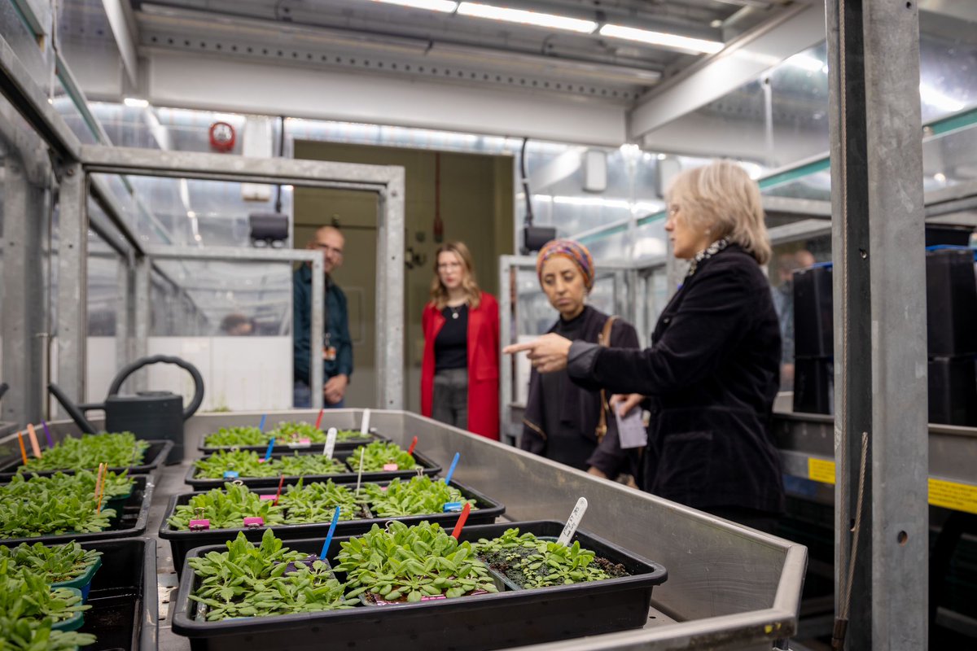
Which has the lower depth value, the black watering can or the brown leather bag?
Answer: The black watering can
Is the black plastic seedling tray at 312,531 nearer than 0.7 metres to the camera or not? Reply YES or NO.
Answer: NO
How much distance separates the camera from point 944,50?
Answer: 3.52 metres
